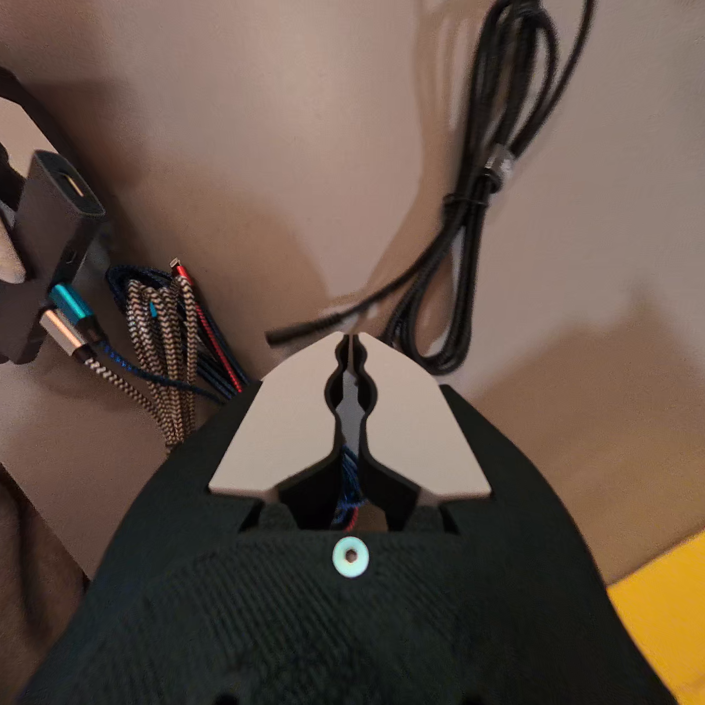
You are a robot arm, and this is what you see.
Prompt: From this vantage point, how far off is the surface at <78, 492>? Answer in mm. Return JSON.
Response: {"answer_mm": 186}

Prompt: Quick one: depth of the surface at <293, 311>? Answer in mm. Return JSON.
Response: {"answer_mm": 171}

Prompt: The surface at <364, 362> closer than the surface at <653, 277>? Return JSON.
Response: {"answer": true}

Prompt: Say how far the surface at <293, 311> is from the surface at <364, 362>. Answer in mm. Return JSON.
Response: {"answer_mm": 80}

Prompt: Give me the direct distance from the surface at <631, 521> to the surface at <653, 277>. Answer in mm. Return JSON.
Response: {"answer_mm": 138}

Prompt: What's the camera's distance to the surface at <189, 159>? Answer in mm. Return JSON.
Response: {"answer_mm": 166}

